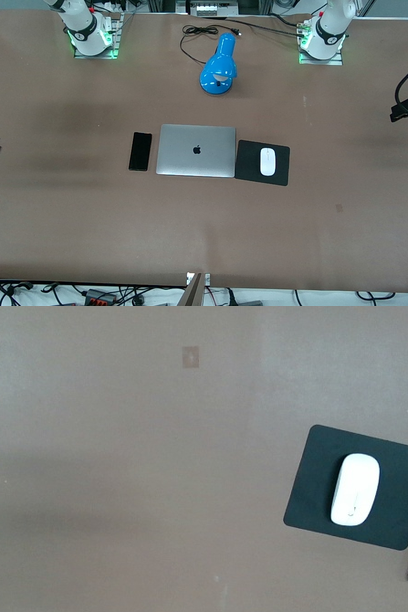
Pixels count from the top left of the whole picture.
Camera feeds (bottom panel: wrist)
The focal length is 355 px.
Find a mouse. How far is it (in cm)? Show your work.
Pixel: (355, 491)
Endpoints: (346, 525), (365, 453)
Apparent size = sqrt((365 - 346)^2 + (525 - 453)^2) = 74 px
True size ≈ 11.2 cm
Depth = focal length * true size / apparent size = 355 * 11.2 / 74 = 53.7 cm
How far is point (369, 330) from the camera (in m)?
0.50
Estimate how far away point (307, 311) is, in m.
0.49
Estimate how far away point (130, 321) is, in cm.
50.3
